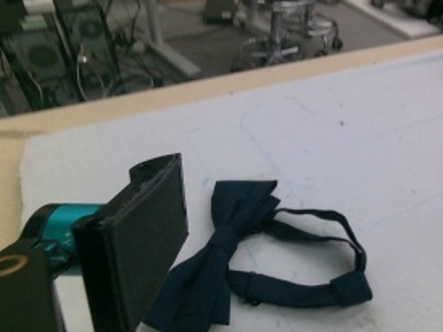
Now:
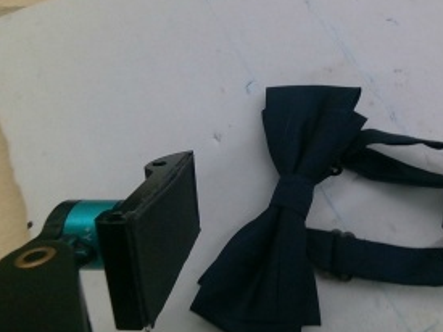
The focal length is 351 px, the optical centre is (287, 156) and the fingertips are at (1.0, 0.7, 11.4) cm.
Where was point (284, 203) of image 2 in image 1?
[215, 242]
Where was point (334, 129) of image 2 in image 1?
[256, 203]
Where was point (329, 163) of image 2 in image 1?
[251, 225]
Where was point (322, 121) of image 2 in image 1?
[249, 198]
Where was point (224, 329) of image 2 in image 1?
[158, 327]
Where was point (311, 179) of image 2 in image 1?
[237, 232]
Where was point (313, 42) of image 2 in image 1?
[252, 159]
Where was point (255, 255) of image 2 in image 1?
[189, 277]
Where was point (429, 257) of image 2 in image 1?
[317, 290]
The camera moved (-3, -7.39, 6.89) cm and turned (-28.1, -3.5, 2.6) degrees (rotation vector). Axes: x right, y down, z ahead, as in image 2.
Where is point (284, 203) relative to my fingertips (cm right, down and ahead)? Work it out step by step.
In image 1: (215, 242)
Lens distortion: small
Without the rotation = (215, 242) rotated by (28.1, 3.5, -2.6) degrees = (237, 69)
Shift in y = 69 − 203 = -134 px
Pixels from centre = 69 − 156 = -87 px
Depth = (focal length × move down − pixels from centre × move ahead) ÷ shift = (351 × (-7.39) − (-87) × 6.89) ÷ (-134) = (-2593.89 − (-599.43)) ÷ (-134) = -1994.46 ÷ (-134) = 14.9 cm
Right of the camera = (x − centre x) × depth ÷ focal length = (284 − 287) × 14.9 ÷ 351 = -0.1 cm
Down from the camera = (y − centre y) × depth ÷ focal length = (203 − 156) × 14.9 ÷ 351 = 2.0 cm
From the fingertips = (right, down, depth) − fingertips = (-0.1, 2.0, 14.9) − (1.0, 0.7, 11.4) = (-1.1, 1.3, 3.5) cm
Between the fingers? no
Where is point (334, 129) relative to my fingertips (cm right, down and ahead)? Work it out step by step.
In image 1: (256, 203)
Lens distortion: small
Without the rotation = (256, 203) rotated by (28.1, 3.5, -2.6) degrees = (275, 26)
Shift in y = 26 − 129 = -103 px
Pixels from centre = 26 − 156 = -130 px
Depth = (focal length × move down − pixels from centre × move ahead) ÷ shift = (351 × (-7.39) − (-130) × 6.89) ÷ (-103) = (-2593.89 − (-895.7)) ÷ (-103) = -1698.19 ÷ (-103) = 16.5 cm
Right of the camera = (x − centre x) × depth ÷ focal length = (334 − 287) × 16.5 ÷ 351 = 2.2 cm
Down from the camera = (y − centre y) × depth ÷ focal length = (129 − 156) × 16.5 ÷ 351 = -1.3 cm
From the fingertips = (right, down, depth) − fingertips = (2.2, -1.3, 16.5) − (1.0, 0.7, 11.4) = (1.2, -2.0, 5.1) cm
Between the fingers? no
